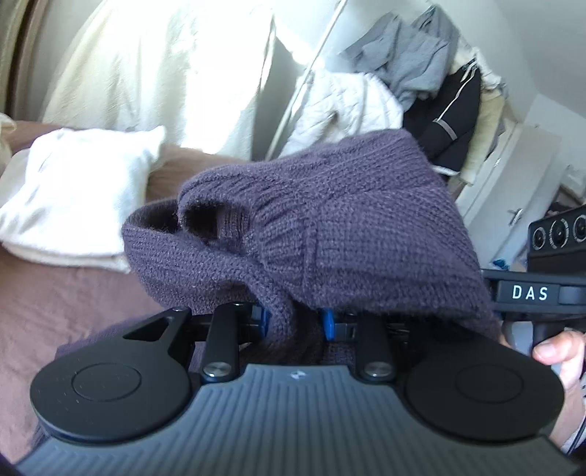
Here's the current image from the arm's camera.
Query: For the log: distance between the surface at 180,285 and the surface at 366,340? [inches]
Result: About 3.0 inches
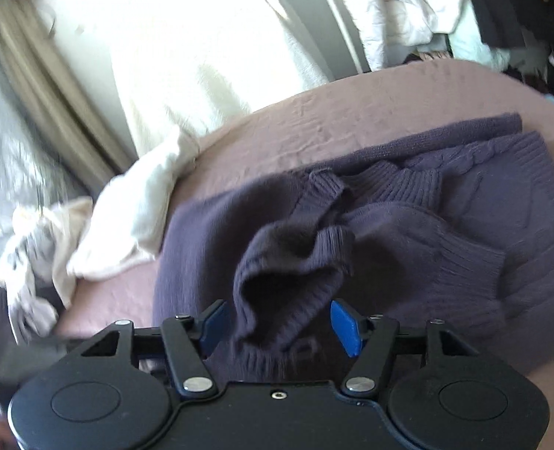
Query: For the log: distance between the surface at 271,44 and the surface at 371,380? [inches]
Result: About 37.4 inches
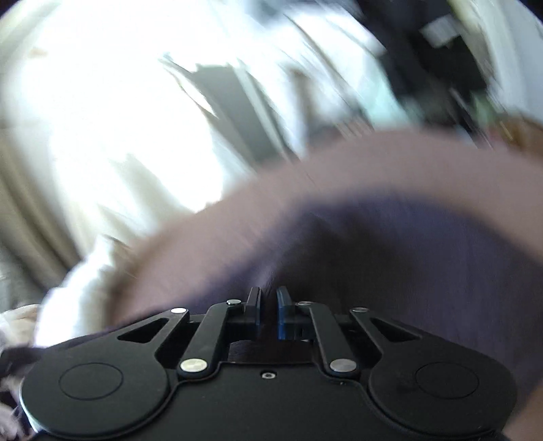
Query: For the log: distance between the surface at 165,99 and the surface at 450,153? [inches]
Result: About 34.2 inches
